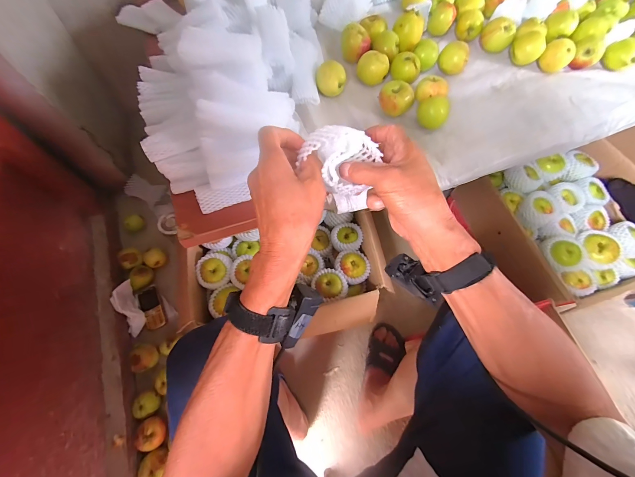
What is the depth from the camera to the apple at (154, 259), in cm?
83.7
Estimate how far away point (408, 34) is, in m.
0.599
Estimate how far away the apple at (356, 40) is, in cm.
61.3
